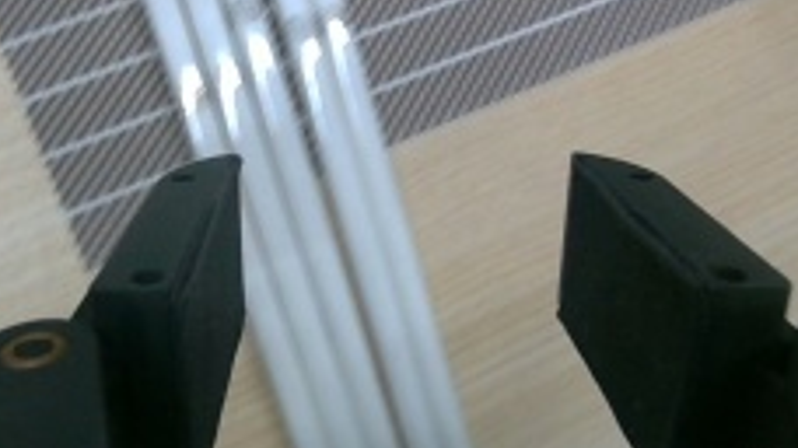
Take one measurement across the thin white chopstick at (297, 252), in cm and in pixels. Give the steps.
True span ≈ 1.2 cm
Edges: (275, 261), (331, 241)
Span in pixels = sqrt((331 - 275)^2 + (261 - 241)^2) = 59 px
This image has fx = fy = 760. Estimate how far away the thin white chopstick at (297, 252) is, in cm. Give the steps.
Depth = focal length * true span / span in pixels = 760 * 1.2 / 59 = 15.5 cm
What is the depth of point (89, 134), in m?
0.156
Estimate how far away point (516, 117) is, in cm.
16.8
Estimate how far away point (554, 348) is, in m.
0.159
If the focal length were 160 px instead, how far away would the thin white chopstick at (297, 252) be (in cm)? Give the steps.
Depth = focal length * true span / span in pixels = 160 * 1.2 / 59 = 3.3 cm
